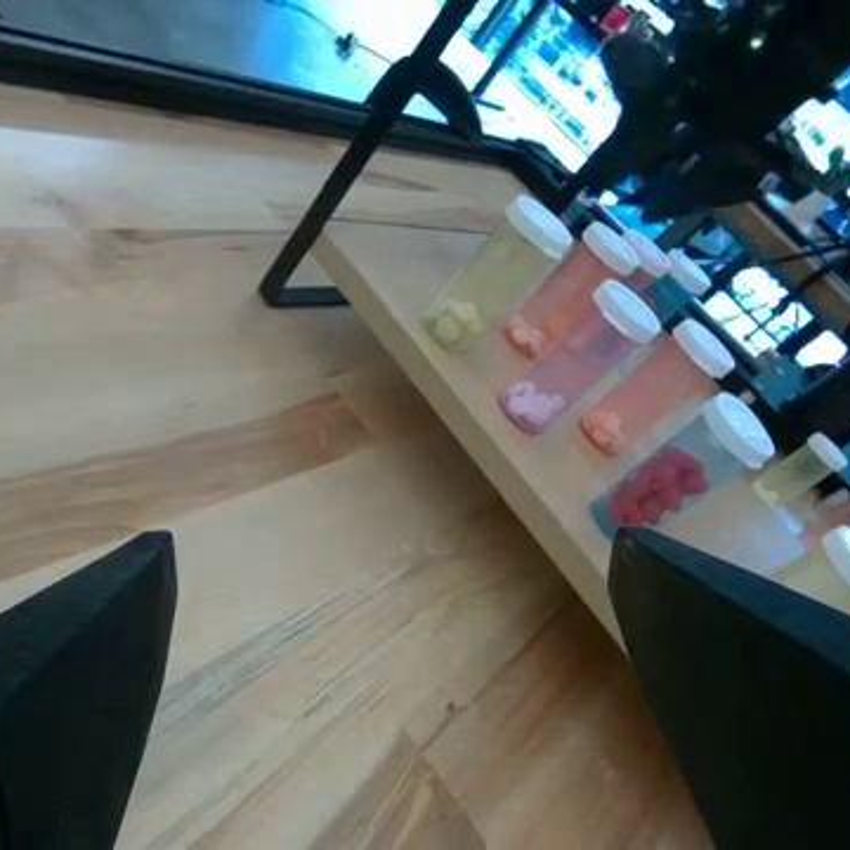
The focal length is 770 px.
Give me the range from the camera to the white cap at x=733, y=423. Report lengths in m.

About 0.252 metres.

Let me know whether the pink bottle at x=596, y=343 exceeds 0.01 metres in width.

yes

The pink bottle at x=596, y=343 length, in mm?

I'd guess 63 millimetres.

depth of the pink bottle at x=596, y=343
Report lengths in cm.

27.6 centimetres, roughly.

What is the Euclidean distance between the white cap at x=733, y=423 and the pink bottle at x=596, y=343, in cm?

Estimated: 5.3 centimetres.

